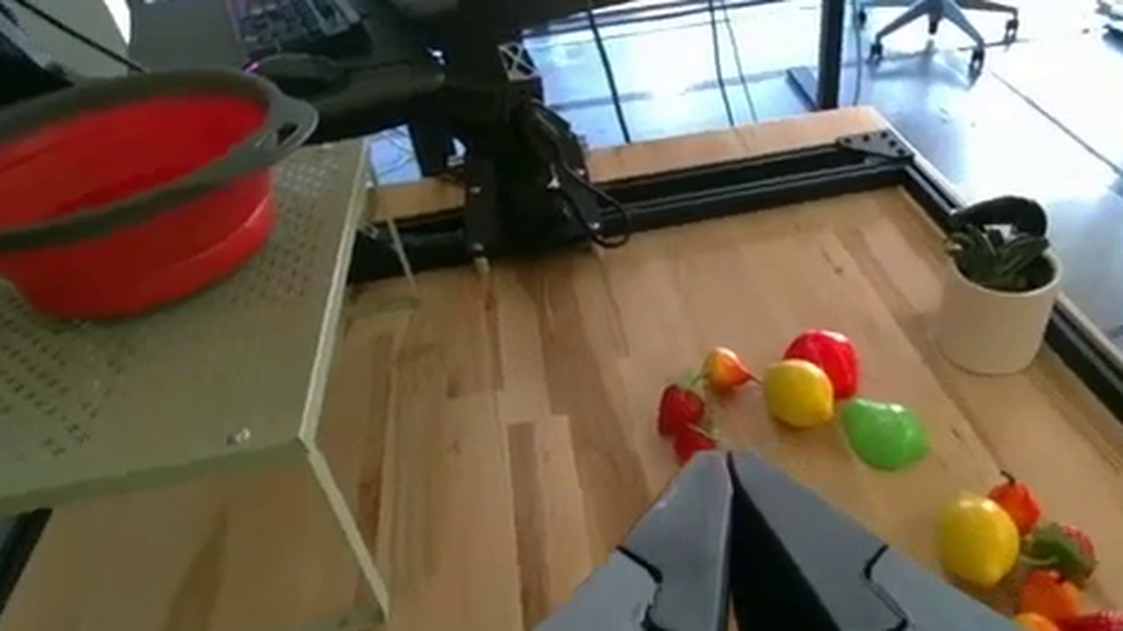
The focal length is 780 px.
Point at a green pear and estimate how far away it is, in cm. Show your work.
Position in the image: (882, 429)
Edges: (847, 435), (925, 435)
Apparent span = 925 − 847 = 78 px
Physical span ≈ 5.0 cm
Distance from the camera = focal length × physical span / apparent span = 780 × 5.0 / 78 = 50.0 cm
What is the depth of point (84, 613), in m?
0.46
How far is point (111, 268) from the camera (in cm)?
39.2
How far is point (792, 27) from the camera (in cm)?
341.3
